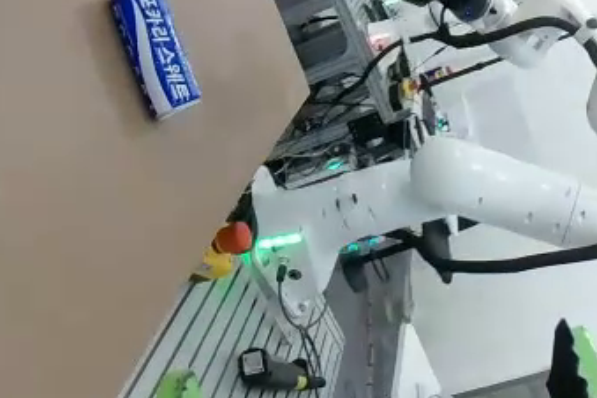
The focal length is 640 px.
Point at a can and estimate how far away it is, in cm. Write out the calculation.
Location: (155, 50)
Opposite edges: (126, 58), (178, 39)
Size in the image = √((178 - 126)² + (58 - 39)²) = 55 px
Real size ≈ 5.3 cm
Distance from the camera = focal length · real size / size in the image = 640 · 5.3 / 55 = 61.7 cm
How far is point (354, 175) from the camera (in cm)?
100.8
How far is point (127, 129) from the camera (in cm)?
56.2
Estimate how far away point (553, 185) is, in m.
0.896
